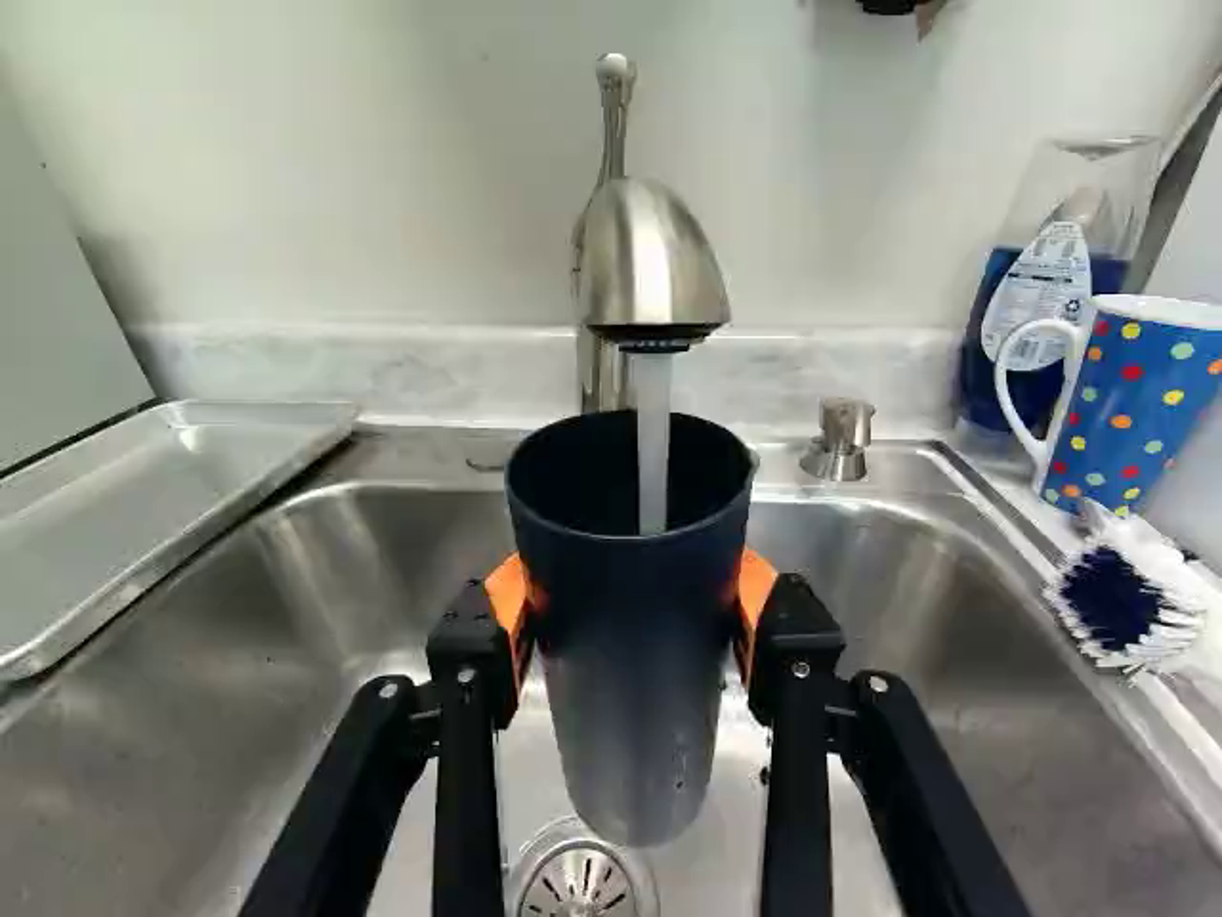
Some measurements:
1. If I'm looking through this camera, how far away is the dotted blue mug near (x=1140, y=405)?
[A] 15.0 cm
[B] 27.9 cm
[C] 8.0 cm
B
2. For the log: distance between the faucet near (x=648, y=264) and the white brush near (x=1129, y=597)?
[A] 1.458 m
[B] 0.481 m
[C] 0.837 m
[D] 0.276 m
D
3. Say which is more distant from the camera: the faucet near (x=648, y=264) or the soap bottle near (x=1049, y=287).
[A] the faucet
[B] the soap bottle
B
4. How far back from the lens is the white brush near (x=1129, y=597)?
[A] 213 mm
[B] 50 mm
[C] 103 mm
A
